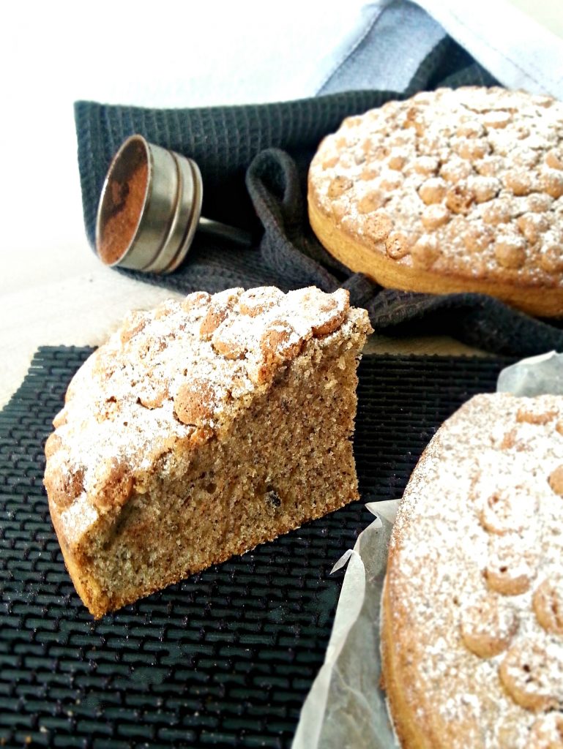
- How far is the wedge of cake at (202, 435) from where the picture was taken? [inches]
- 12 inches from the camera.
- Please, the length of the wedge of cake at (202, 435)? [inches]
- I'd put the wedge of cake at (202, 435) at 4 inches.
